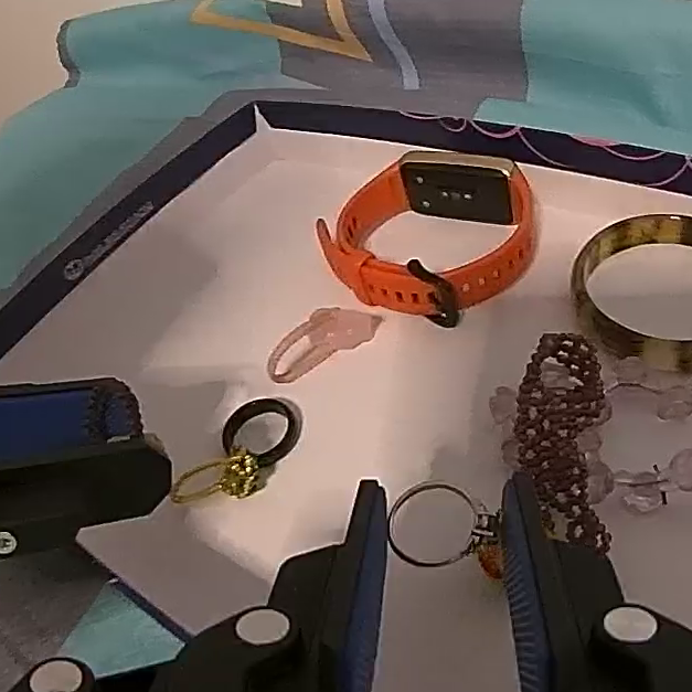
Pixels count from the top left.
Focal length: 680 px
Q1. Find the orange watch in the image. Is the pink charm to the right or left of it?
A1. Left

Q2. Toward the orange watch, does the pink charm need to move up or down in the image?
A2. Up

Q3. Does the orange watch have a width larger than 10 cm?
A3. No

